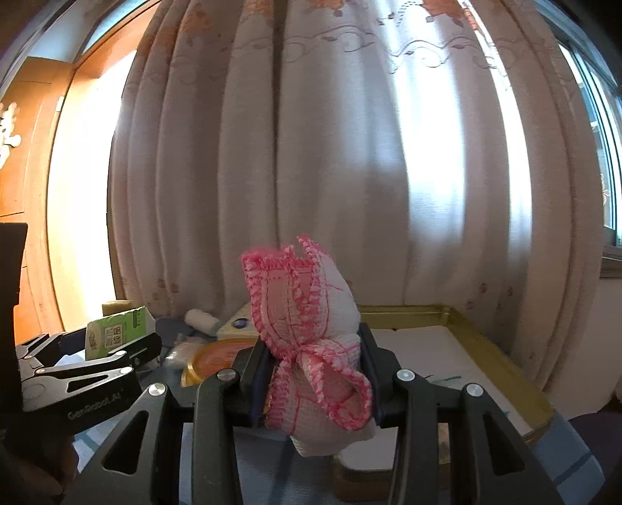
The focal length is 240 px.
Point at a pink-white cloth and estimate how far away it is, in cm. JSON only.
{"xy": [303, 307], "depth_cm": 9.7}
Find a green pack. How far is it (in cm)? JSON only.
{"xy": [137, 326], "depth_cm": 14.9}
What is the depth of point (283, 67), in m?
0.286
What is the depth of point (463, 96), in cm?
24.5
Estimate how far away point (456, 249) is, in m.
0.328
